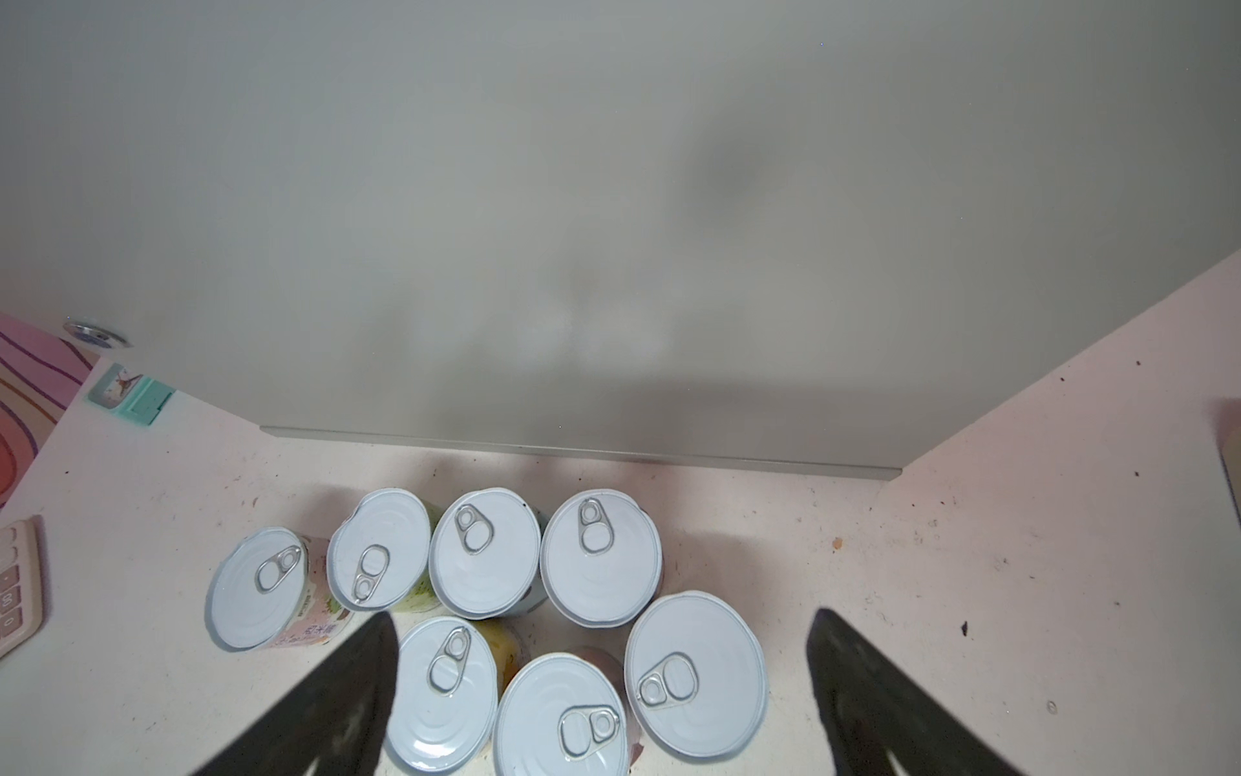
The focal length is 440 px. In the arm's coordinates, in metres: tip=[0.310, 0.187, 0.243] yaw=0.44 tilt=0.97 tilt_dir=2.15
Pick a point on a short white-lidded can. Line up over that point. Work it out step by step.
Short white-lidded can: pixel (601, 561)
Going straight down, the gripper lands at: (649, 632)
Gap right in the image ≈ -0.027 m
Gap up in the image ≈ 0.036 m
Image right, in the arm's axes = (cos(yaw), sin(yaw)) = (cos(0.44), sin(0.44)) = (0.905, 0.426)
Image up, in the arm's axes = (-sin(yaw), cos(yaw)) = (-0.426, 0.905)
Move = gap right × image right + gap up × image up = -0.027 × (0.905, 0.426) + 0.036 × (-0.426, 0.905) = (-0.040, 0.021) m
Target = tip + move = (0.310, 0.187) + (-0.040, 0.021) = (0.270, 0.208) m
Distance to move = √((-0.040)² + 0.021²) = 0.045 m
Lined up already (within 0.02 m)? 0.045 ≥ 0.02, so no
